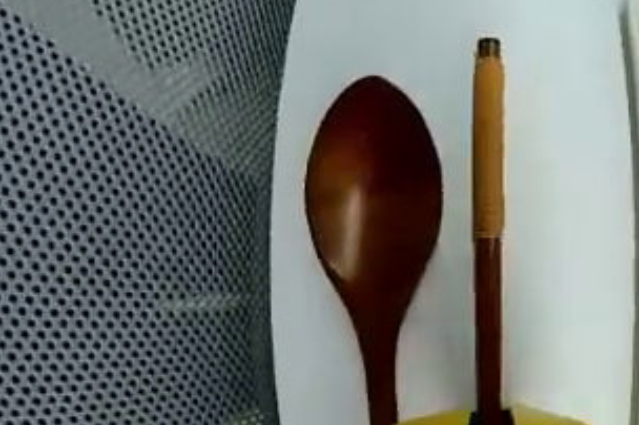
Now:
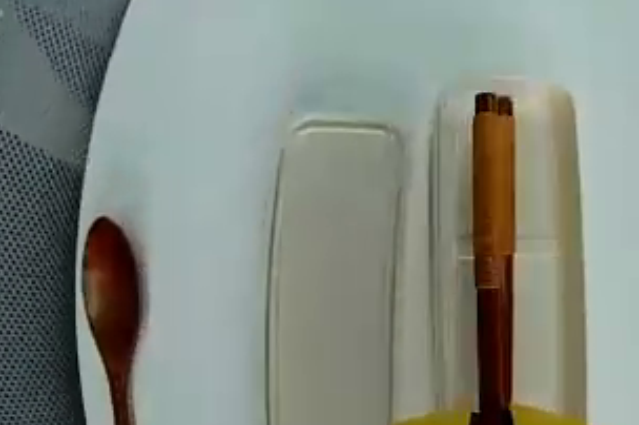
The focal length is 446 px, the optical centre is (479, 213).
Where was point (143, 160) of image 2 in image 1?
[410, 21]
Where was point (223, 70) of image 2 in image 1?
out of view
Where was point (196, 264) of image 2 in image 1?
[531, 147]
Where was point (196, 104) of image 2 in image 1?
out of view
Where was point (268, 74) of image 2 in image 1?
out of view
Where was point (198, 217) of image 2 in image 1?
[526, 87]
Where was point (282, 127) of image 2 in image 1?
out of view
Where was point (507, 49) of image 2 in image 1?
out of view
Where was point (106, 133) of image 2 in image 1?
out of view
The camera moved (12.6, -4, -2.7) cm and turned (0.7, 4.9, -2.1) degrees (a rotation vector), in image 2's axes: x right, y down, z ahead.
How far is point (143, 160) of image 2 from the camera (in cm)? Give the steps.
Same point in image 1: (410, 21)
Lens distortion: too large to triangulate
Depth ≈ 16.6 cm
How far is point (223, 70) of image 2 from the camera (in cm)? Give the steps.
Same point in image 1: out of view, so can't triangulate
Depth ≈ 17.7 cm
